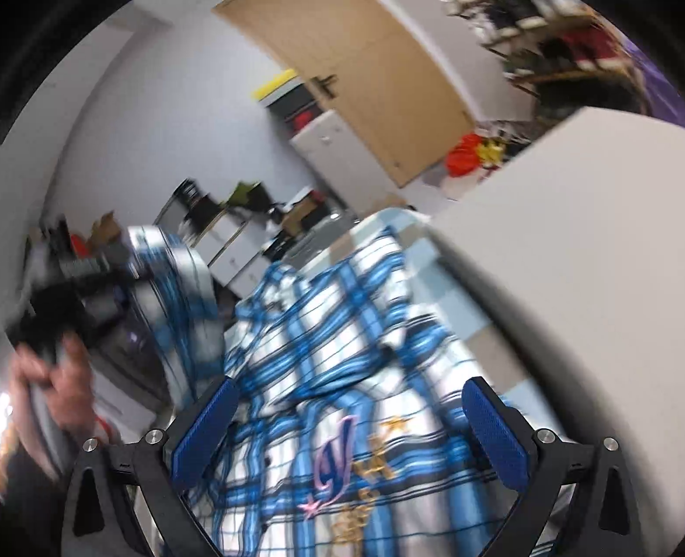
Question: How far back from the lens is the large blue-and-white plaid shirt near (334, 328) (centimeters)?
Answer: approximately 29.7 centimeters

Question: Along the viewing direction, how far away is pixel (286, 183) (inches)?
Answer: approximately 67.6 inches

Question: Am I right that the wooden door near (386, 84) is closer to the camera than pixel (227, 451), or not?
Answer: nope

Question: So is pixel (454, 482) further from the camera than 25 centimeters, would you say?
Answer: nope

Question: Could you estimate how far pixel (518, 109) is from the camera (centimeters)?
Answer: approximately 111.4 centimeters

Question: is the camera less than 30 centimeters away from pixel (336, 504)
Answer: yep

